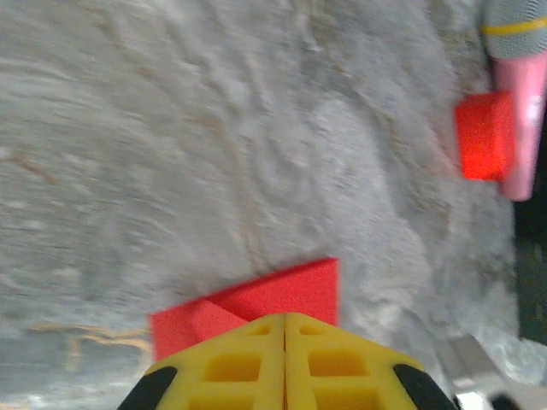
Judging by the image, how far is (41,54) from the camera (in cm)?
9.8

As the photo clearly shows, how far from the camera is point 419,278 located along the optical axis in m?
0.246

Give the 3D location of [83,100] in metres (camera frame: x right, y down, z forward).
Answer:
(-0.062, -0.033, 0.105)

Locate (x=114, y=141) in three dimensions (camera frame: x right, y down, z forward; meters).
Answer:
(-0.055, -0.022, 0.112)

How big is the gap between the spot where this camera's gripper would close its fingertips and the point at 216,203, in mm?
64

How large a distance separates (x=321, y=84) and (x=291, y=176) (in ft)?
0.159

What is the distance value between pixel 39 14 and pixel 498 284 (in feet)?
1.364

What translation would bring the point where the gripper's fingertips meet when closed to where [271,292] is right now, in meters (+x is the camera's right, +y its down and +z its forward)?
(-0.004, 0.005, 0.063)

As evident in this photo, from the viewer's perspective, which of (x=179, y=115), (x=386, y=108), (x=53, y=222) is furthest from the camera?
(x=386, y=108)

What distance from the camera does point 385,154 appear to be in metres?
0.204

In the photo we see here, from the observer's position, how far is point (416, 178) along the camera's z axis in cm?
22.8

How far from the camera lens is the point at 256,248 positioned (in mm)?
153

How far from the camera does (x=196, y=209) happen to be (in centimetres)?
13.3

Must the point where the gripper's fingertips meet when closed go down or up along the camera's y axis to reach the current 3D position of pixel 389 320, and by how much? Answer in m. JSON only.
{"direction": "down", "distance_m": 0.044}

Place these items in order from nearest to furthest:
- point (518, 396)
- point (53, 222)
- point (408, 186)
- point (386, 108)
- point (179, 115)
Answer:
point (53, 222) < point (179, 115) < point (518, 396) < point (386, 108) < point (408, 186)

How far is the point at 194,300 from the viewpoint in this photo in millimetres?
137

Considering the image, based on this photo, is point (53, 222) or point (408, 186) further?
point (408, 186)

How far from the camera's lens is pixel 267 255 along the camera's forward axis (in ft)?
0.517

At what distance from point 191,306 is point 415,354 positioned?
0.659 ft

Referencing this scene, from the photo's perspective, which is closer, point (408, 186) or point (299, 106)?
point (299, 106)

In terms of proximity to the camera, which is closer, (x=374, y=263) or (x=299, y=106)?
(x=299, y=106)

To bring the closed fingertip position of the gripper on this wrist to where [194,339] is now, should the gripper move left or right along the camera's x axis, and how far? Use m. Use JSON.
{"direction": "left", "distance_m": 0.035}

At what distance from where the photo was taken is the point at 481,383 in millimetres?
161

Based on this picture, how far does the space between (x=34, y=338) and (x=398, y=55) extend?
0.221 metres

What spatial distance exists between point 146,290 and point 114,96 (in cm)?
7.0

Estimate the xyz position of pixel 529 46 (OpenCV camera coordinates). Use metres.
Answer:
(0.178, -0.112, 0.235)

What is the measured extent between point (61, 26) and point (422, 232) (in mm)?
233
